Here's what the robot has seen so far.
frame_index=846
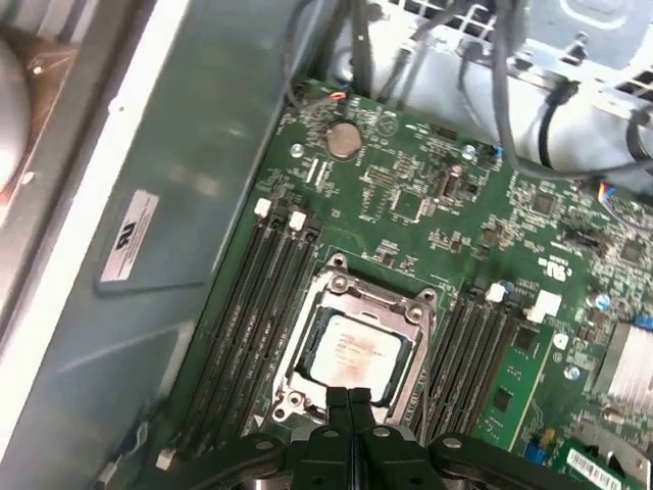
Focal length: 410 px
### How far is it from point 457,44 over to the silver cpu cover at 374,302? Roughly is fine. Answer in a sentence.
The straight-line distance between point 457,44 and the silver cpu cover at 374,302 is 17 cm.

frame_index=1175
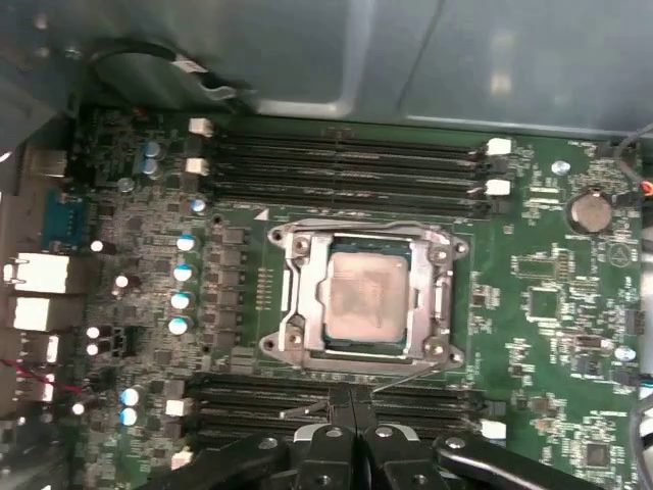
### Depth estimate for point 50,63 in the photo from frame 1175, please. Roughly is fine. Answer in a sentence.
From where the picture was taken, point 50,63 in the photo from frame 1175 is about 16 cm away.

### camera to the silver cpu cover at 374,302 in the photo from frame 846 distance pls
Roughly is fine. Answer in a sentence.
The camera is separated from the silver cpu cover at 374,302 in the photo from frame 846 by 23 cm.

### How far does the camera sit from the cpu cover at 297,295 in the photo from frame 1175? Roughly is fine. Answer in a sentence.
From the lens, the cpu cover at 297,295 in the photo from frame 1175 is about 20 cm away.

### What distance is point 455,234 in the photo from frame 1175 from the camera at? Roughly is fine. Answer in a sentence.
Measured from the camera, point 455,234 in the photo from frame 1175 is 21 cm away.

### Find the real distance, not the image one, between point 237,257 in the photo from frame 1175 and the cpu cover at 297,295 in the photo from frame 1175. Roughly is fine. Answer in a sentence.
A straight line from point 237,257 in the photo from frame 1175 to the cpu cover at 297,295 in the photo from frame 1175 would be 3 cm long.

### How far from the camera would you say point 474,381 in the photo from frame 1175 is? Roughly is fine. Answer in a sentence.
The camera's distance to point 474,381 in the photo from frame 1175 comes out to 20 cm.

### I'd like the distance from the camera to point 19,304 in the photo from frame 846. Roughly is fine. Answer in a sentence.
The camera is separated from point 19,304 in the photo from frame 846 by 9 cm.

